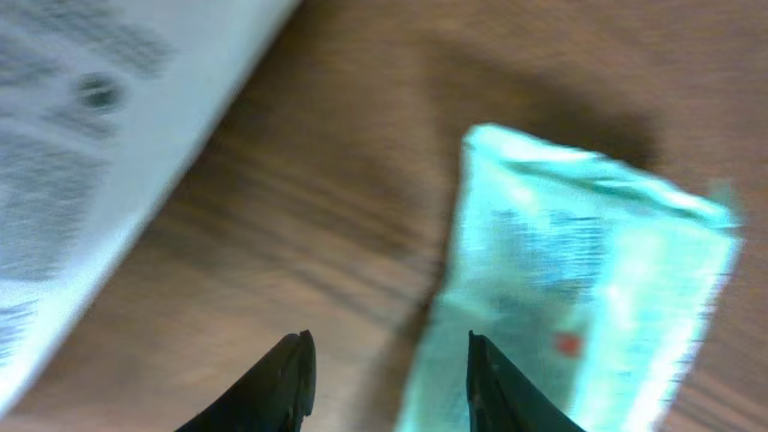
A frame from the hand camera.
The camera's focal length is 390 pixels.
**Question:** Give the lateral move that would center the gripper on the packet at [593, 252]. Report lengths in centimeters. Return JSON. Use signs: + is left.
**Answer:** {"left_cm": -6.2}

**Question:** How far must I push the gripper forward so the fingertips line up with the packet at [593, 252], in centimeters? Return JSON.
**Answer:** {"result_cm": 2.7}

